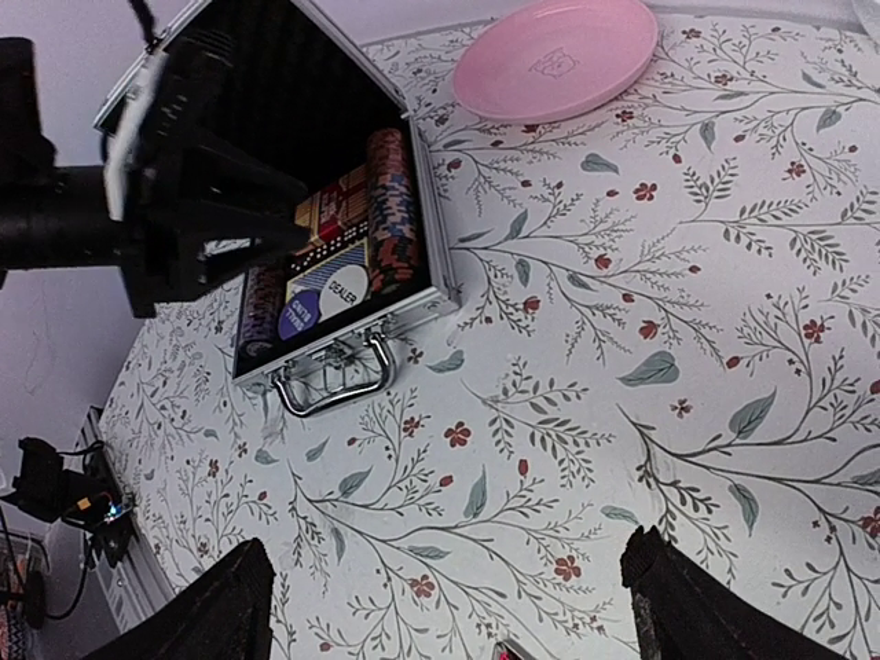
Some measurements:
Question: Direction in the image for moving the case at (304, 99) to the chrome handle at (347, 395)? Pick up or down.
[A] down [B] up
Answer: [A]

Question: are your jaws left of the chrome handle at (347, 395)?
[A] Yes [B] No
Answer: [B]

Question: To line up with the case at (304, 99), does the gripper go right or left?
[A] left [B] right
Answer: [A]

